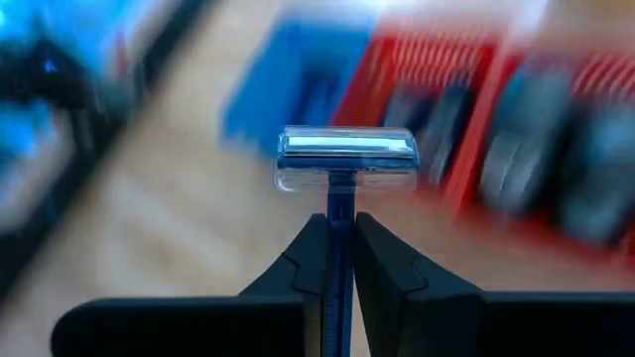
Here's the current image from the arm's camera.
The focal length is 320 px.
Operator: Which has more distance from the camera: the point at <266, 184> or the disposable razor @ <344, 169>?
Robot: The point at <266, 184>.
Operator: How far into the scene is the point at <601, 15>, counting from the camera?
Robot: Around 28.1 cm.
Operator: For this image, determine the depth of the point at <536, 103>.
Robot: Around 22.3 cm.
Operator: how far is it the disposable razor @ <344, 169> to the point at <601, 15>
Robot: Around 34.1 cm.
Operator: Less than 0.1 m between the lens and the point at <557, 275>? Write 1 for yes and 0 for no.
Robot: 0
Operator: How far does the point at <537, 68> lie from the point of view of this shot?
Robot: Around 23.5 cm.
